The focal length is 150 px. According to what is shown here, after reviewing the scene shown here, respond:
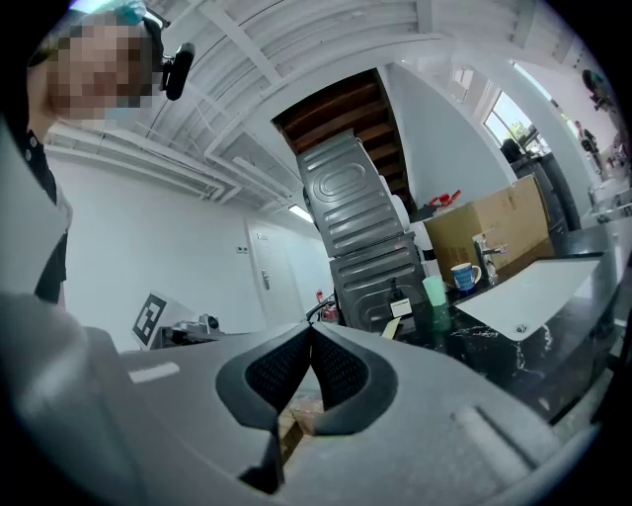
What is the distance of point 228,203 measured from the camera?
2.156 metres

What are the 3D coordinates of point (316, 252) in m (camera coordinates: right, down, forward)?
(0.052, 0.061, 4.704)

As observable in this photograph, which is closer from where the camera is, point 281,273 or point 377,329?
point 377,329

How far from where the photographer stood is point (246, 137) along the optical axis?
146.4 centimetres

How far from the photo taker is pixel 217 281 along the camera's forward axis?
1615 millimetres

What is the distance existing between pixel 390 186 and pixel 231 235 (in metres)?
2.476

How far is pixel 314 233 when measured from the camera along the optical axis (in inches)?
198.54

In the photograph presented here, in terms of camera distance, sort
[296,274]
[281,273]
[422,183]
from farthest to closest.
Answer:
[296,274]
[281,273]
[422,183]

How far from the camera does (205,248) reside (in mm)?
1600

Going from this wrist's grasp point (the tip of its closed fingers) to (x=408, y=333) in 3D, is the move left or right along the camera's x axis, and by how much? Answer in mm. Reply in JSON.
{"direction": "right", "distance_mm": 251}

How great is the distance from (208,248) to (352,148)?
73.86 inches

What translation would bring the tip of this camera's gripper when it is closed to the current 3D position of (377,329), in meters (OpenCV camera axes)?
(0.205, 0.196, 0.310)

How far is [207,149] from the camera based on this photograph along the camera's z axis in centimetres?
115.7

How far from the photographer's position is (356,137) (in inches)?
35.46

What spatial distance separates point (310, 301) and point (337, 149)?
3.180m

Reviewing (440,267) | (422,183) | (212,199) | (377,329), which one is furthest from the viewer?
(212,199)

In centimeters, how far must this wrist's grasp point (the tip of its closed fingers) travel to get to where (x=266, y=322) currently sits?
232.5

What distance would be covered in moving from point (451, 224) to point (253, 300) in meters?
2.288

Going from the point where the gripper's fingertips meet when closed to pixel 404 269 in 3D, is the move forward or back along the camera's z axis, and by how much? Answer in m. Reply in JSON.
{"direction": "forward", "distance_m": 0.622}

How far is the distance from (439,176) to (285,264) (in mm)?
2875

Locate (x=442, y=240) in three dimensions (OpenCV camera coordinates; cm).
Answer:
(74.9, -5.8, 71.2)

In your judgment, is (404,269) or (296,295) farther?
(296,295)

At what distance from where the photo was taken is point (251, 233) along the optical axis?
8.004 ft

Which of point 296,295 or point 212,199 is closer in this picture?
point 212,199

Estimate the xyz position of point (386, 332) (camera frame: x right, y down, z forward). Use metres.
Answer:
(0.200, 0.229, 0.361)

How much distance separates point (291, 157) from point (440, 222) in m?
1.856

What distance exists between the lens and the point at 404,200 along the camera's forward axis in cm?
213.8
